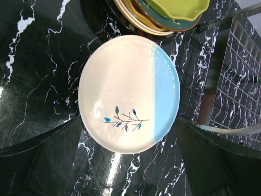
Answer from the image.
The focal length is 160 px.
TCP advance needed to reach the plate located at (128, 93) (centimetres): 11
